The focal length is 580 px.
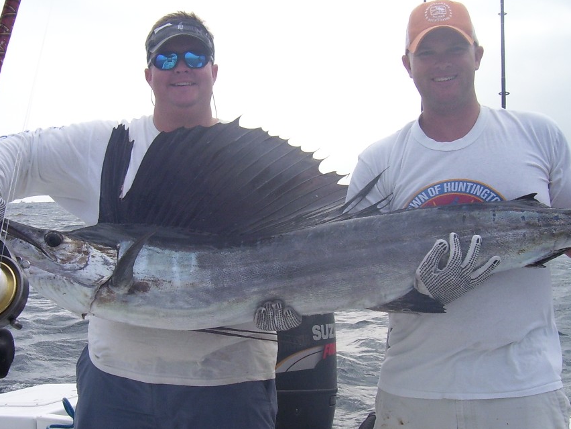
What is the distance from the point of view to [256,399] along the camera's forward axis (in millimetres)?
1864

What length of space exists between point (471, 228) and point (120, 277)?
1.06 meters

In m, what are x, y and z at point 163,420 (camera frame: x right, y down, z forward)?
(-0.39, 0.66, 1.81)

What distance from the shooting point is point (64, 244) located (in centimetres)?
177

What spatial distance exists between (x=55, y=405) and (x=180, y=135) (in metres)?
1.55

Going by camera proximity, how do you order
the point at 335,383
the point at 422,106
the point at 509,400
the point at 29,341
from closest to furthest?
the point at 509,400
the point at 422,106
the point at 335,383
the point at 29,341

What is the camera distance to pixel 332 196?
1.99 metres

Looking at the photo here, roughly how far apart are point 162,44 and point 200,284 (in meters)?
0.90

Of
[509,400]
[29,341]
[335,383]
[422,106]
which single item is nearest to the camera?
[509,400]

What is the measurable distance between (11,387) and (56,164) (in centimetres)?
297

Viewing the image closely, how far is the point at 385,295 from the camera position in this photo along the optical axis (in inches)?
70.2

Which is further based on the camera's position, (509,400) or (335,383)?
(335,383)

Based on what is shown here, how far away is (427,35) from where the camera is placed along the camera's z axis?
1976 mm

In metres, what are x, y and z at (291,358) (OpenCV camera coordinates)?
(0.03, 0.63, 2.55)

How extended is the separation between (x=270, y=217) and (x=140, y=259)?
453 mm

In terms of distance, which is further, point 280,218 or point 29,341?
point 29,341

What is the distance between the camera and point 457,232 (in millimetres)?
1754

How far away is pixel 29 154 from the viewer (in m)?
1.99

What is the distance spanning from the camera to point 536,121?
1900mm

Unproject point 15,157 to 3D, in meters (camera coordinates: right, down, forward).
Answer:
(-0.94, -0.20, 1.95)

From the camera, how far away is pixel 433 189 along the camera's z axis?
1.86m

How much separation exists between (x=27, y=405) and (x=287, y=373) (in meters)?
1.26
